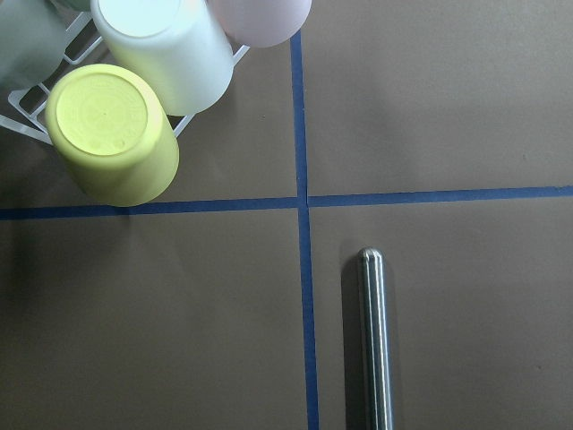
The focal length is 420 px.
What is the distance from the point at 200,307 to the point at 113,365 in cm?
8.9

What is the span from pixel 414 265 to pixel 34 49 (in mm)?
338

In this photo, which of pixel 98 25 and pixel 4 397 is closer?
pixel 98 25

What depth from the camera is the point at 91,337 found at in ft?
1.18

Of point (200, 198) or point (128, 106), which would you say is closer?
point (128, 106)

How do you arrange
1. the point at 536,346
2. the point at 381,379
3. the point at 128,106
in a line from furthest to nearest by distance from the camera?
the point at 536,346 > the point at 381,379 > the point at 128,106

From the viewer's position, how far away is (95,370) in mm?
359

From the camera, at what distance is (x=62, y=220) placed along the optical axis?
0.36 meters

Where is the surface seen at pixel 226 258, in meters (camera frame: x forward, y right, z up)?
(0.368, -0.054, -0.036)

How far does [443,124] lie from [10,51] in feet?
1.12

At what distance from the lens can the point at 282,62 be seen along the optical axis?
37.7 centimetres

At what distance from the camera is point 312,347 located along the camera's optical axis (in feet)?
1.21

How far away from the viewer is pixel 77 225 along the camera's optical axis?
364mm

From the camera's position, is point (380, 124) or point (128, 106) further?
point (380, 124)

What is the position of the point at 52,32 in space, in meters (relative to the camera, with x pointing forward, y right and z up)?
(0.288, -0.163, 0.128)

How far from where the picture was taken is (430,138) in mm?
379

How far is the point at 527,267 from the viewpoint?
1.238ft

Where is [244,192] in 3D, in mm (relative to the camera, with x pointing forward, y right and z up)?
(371, -38, 22)

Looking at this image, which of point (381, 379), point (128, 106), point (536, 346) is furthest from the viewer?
point (536, 346)

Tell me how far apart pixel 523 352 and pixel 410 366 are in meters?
0.10

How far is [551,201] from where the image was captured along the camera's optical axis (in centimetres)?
38.1

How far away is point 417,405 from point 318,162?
9.18 inches

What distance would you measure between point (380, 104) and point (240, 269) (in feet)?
0.64
